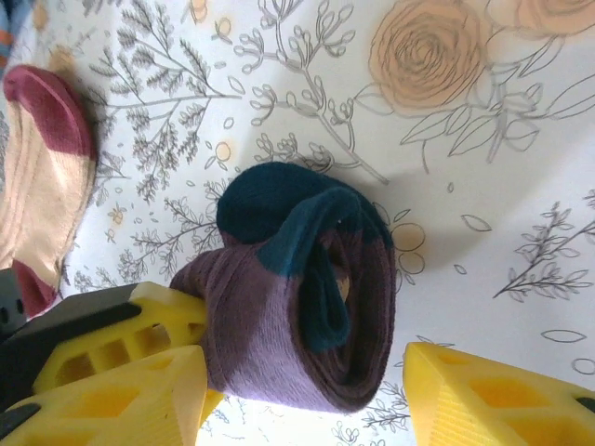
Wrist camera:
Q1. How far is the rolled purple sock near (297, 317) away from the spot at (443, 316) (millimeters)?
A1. 63

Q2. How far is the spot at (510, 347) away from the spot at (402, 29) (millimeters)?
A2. 118

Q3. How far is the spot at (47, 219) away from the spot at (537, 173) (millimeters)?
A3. 284

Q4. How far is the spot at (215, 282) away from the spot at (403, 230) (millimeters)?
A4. 74

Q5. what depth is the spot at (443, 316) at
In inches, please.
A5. 5.4

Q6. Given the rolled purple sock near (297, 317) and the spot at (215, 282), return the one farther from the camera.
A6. spot at (215, 282)

